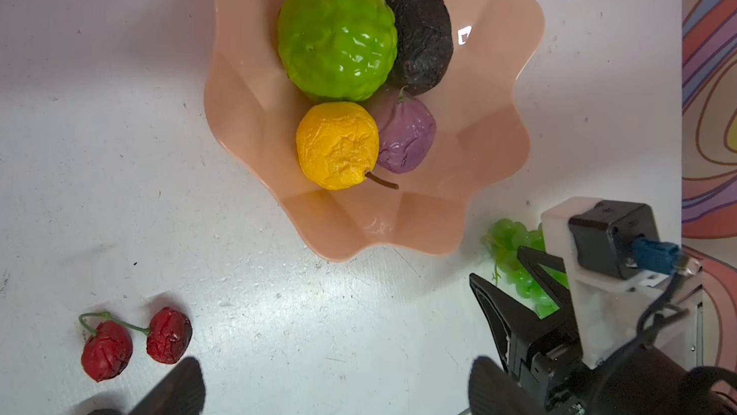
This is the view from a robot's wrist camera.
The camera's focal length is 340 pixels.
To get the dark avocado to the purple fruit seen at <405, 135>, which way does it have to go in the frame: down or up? down
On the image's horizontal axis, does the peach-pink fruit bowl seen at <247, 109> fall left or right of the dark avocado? left
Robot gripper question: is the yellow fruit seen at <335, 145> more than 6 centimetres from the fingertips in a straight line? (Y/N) Y
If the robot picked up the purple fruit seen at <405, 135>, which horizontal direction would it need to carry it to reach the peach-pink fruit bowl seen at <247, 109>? left
